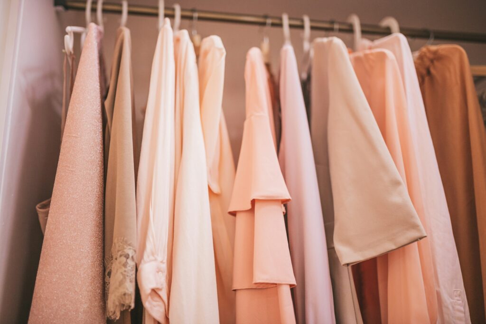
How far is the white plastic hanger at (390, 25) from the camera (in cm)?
92.5
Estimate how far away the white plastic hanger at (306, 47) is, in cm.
87.2
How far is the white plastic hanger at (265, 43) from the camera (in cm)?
86.6
